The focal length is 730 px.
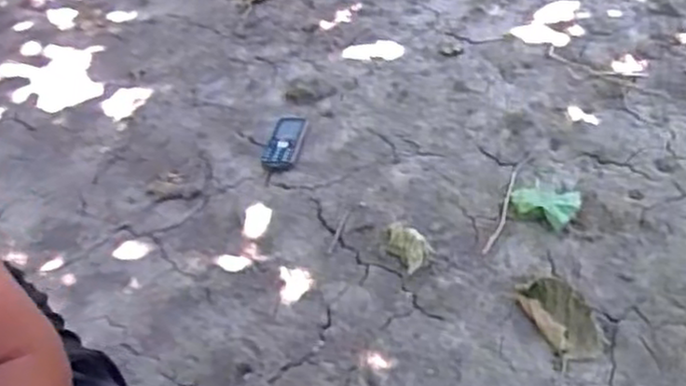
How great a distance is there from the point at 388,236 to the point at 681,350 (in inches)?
15.98

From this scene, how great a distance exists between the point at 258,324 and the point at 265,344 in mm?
38

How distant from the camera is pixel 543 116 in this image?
1.204 metres

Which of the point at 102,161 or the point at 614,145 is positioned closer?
the point at 614,145

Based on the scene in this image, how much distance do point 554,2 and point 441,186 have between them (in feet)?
2.135

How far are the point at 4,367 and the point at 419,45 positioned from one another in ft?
4.298

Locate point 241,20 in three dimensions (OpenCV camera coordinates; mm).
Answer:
(-232, -396, 1684)

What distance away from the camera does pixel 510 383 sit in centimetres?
84.4

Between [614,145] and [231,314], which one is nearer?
[231,314]

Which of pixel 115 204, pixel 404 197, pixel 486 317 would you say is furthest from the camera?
pixel 115 204

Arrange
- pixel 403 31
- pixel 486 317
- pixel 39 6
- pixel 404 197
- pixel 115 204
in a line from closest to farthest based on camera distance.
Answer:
pixel 486 317
pixel 404 197
pixel 115 204
pixel 403 31
pixel 39 6

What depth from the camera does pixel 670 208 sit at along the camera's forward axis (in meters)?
1.007

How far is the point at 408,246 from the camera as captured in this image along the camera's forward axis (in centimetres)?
101.4

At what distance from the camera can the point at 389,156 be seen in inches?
47.32

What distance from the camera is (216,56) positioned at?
1605mm

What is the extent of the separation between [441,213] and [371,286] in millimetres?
163

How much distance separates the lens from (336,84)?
1406 mm

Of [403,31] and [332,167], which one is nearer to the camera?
[332,167]

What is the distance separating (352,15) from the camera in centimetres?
158.1

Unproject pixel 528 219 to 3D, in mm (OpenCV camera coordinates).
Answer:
(266, 38, 1052)

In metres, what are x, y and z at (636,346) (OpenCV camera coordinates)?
(0.341, 0.178, 0.854)

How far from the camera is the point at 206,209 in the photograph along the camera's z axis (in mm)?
1204

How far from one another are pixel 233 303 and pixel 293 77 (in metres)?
0.563
